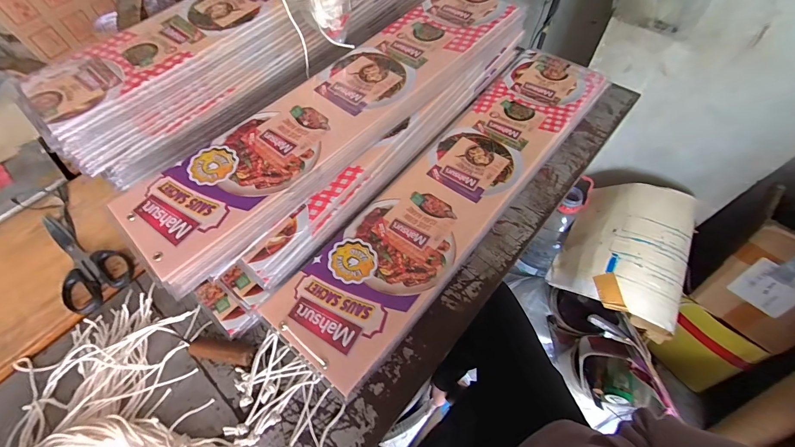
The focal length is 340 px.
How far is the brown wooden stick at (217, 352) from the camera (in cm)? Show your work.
Edge pixels: (189, 345), (254, 356)
Real size ≈ 7.1 cm
Apparent size = √((254 − 189)² + (356 − 345)²) = 66 px
Depth = focal length × real size ÷ apparent size = 340 × 7.1 ÷ 66 = 36.6 cm
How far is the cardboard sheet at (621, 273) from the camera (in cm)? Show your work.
Edge pixels: (670, 188), (609, 308)
Real size ≈ 33.7 cm
Apparent size = √((670 − 609)² + (308 − 188)²) = 135 px
Depth = focal length × real size ÷ apparent size = 340 × 33.7 ÷ 135 = 84.9 cm
